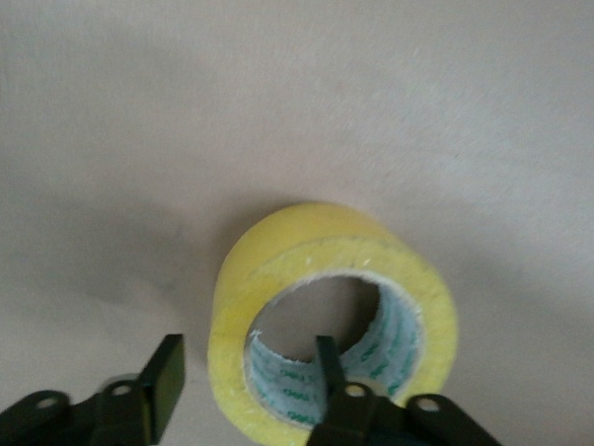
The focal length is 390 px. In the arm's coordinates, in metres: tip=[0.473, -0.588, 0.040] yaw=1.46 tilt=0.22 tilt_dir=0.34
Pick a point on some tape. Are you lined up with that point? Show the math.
Tape: at (249, 279)
Going straight down, the gripper lands at: (248, 370)
Error right in the image: about 0.002 m
Error up in the image: about 0.045 m
Image right, in the arm's axes = (cos(yaw), sin(yaw)) = (cos(1.46), sin(1.46)) = (0.111, 0.994)
Image up, in the arm's axes = (-sin(yaw), cos(yaw)) = (-0.994, 0.111)
Move = error right * image right + error up * image up = 0.002 * (0.111, 0.994) + 0.045 * (-0.994, 0.111) = (-0.045, 0.007) m
Goal = tip + move = (0.473, -0.588) + (-0.045, 0.007) = (0.428, -0.581) m
Distance to move = sqrt((-0.045)^2 + 0.007^2) = 0.046 m
Lined up (within 0.02 m)? 0.046 >= 0.02, so no
